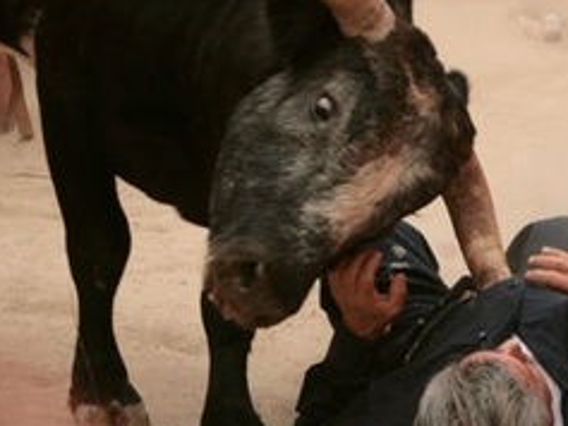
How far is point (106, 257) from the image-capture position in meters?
5.42

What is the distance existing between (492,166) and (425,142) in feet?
9.57

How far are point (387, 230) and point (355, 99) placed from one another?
0.25 meters

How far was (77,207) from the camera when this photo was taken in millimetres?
5442

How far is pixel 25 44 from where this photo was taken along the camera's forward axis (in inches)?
220

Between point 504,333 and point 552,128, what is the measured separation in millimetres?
3706

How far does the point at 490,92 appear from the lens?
342 inches

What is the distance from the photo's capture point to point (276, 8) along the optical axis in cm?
479

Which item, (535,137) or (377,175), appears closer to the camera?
(377,175)

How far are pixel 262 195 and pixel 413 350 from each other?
392 millimetres

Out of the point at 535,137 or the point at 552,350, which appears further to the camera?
the point at 535,137

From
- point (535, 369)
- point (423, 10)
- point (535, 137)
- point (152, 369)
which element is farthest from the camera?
point (423, 10)

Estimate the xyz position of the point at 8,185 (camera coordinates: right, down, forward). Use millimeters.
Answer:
(-814, -82, 7699)

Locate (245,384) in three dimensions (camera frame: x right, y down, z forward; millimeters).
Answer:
(-75, 337, 5107)

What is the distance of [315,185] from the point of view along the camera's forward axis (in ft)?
15.2

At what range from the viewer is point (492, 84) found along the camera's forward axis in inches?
347

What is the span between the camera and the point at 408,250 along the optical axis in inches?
204

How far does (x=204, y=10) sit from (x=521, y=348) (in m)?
1.12

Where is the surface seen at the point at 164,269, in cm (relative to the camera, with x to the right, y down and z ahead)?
(-31, 15, 679)

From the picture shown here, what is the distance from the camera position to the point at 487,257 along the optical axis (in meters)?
4.92

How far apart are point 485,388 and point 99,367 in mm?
1360

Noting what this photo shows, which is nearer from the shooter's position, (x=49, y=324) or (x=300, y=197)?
(x=300, y=197)

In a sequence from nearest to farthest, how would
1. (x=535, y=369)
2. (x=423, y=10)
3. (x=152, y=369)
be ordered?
(x=535, y=369), (x=152, y=369), (x=423, y=10)
